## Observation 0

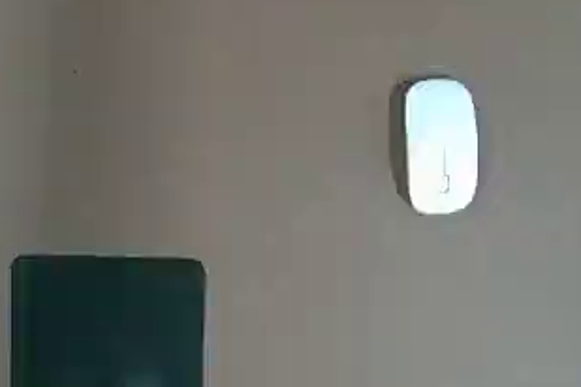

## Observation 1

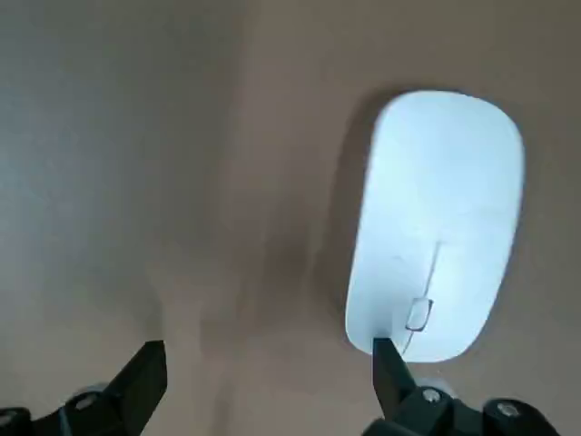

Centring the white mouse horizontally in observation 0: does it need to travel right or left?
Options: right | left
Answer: left
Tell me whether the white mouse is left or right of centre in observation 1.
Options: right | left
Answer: right
